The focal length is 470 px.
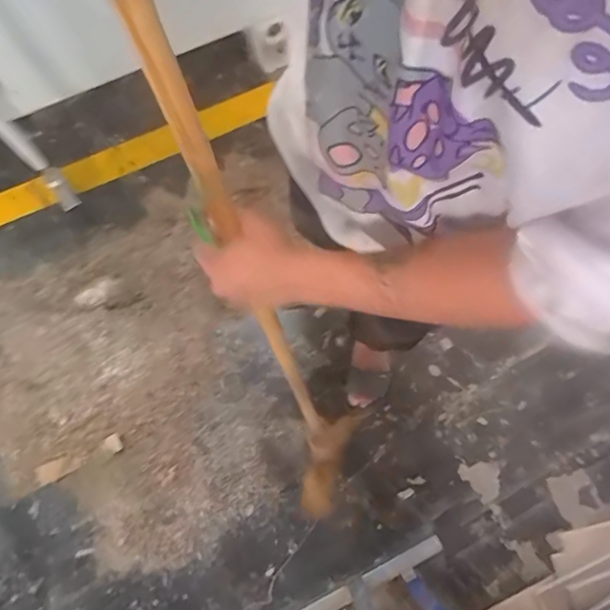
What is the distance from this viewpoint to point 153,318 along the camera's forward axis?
53.57 inches

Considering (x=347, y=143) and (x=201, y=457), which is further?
(x=201, y=457)

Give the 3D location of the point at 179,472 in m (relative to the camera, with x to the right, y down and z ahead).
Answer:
(-0.344, 0.456, 1.284)

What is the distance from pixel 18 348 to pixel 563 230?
1.417m

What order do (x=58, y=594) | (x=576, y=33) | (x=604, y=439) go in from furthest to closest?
(x=604, y=439)
(x=58, y=594)
(x=576, y=33)

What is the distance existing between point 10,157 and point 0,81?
0.332 meters

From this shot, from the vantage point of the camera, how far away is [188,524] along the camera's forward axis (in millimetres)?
1259

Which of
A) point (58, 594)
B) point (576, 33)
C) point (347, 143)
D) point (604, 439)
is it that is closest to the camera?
point (576, 33)

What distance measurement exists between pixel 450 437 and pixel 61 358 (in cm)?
111.4

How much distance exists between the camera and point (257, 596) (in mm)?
1239

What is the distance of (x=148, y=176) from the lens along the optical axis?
1511 mm

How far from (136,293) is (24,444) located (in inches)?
19.94

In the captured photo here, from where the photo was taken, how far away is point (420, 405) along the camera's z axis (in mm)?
1385

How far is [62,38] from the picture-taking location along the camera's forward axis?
1267 mm

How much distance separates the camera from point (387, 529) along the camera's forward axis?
129.4 centimetres

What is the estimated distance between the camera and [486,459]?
4.440 feet

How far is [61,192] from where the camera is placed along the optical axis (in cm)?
142.7

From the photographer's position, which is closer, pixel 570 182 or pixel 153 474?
pixel 570 182

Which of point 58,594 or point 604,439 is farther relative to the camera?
point 604,439

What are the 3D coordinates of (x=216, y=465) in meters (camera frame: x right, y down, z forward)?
(-0.247, 0.443, 1.304)

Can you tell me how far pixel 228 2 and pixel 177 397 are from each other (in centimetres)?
115.8

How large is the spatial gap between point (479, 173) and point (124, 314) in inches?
46.74

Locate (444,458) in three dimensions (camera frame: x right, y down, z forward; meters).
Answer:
(0.394, 0.435, 1.354)
